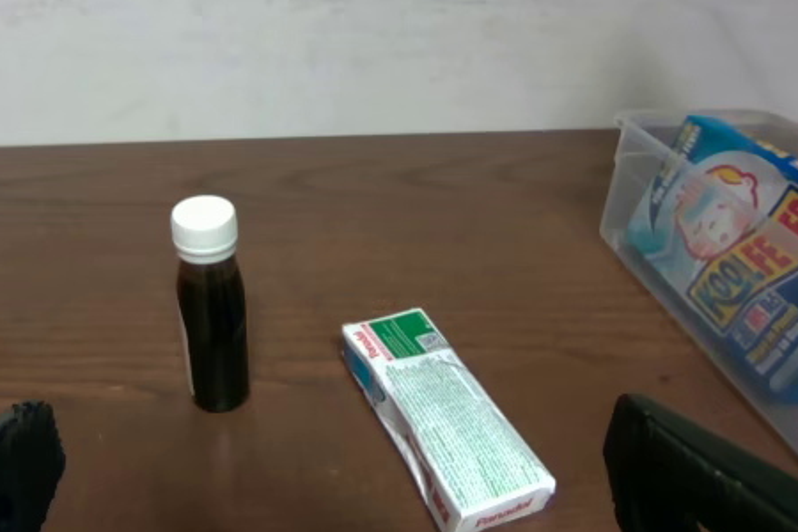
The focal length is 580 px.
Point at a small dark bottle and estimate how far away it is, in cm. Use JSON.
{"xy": [203, 219], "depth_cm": 25.8}
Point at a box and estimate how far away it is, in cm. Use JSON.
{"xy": [486, 485], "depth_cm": 24.1}
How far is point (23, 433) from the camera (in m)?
0.085
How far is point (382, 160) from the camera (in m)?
0.575
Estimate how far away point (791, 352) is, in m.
0.285
